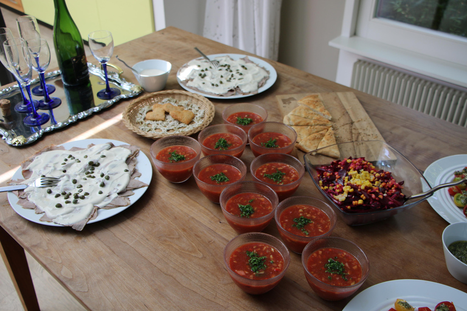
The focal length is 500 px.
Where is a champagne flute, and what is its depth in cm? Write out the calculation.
Pixel: (23, 75)
Edges: (13, 38), (38, 126)
Size in pixels = sqrt((38 - 13)^2 + (126 - 38)^2) = 91 px
Physical size: about 19.6 cm
Distance from the camera = focal length * physical size / size in pixels = 500 * 19.6 / 91 = 107.7 cm
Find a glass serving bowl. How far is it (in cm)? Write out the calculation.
Pixel: (380, 162)
Edges: (303, 157), (430, 195)
Size in pixels = sqrt((430 - 303)^2 + (195 - 157)^2) = 133 px
Physical size: about 26.3 cm
Distance from the camera = focal length * physical size / size in pixels = 500 * 26.3 / 133 = 98.9 cm
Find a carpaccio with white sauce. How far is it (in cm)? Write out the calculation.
Pixel: (80, 181)
Edges: (18, 196), (136, 169)
Size in pixels = sqrt((136 - 18)^2 + (196 - 169)^2) = 121 px
Physical size: about 23.9 cm
Distance from the camera = focal length * physical size / size in pixels = 500 * 23.9 / 121 = 98.8 cm
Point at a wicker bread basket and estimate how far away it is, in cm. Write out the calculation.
Pixel: (157, 99)
Edges: (123, 115), (214, 108)
Size in pixels = sqrt((214 - 123)^2 + (115 - 108)^2) = 91 px
Physical size: about 22.2 cm
Distance from the camera = focal length * physical size / size in pixels = 500 * 22.2 / 91 = 122.0 cm
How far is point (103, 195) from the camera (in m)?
0.948
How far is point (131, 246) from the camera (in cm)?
88.1
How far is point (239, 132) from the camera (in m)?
1.059
